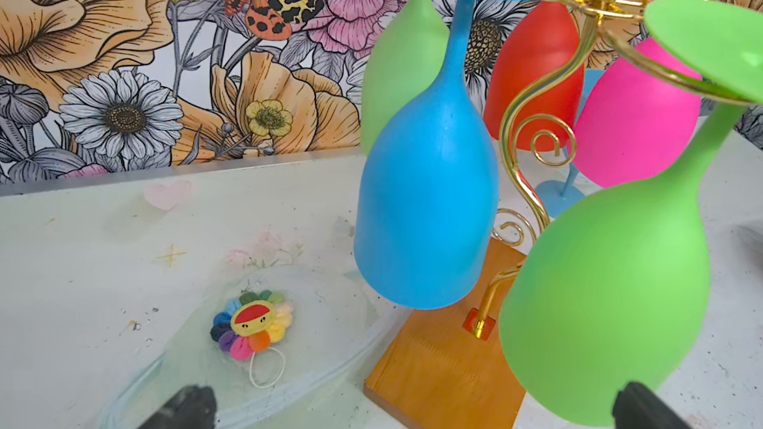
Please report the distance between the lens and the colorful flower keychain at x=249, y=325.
39.9 cm
